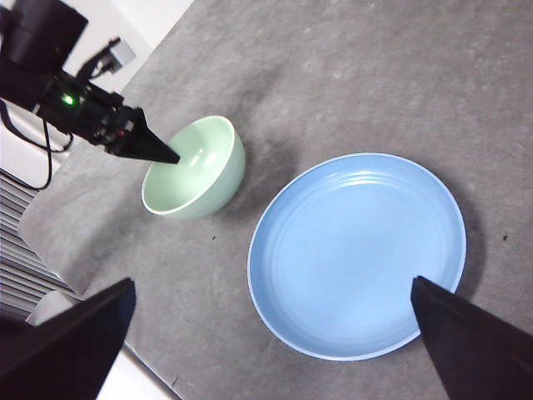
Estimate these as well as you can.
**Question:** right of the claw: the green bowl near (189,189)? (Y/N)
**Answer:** N

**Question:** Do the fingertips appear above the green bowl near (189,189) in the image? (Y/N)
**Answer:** N

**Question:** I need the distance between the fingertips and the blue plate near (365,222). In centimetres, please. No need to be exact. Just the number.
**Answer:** 25

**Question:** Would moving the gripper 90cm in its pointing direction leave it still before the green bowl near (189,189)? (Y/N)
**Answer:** N

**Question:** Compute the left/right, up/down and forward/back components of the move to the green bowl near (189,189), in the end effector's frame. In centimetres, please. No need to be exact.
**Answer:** 11 left; 10 down; 37 forward

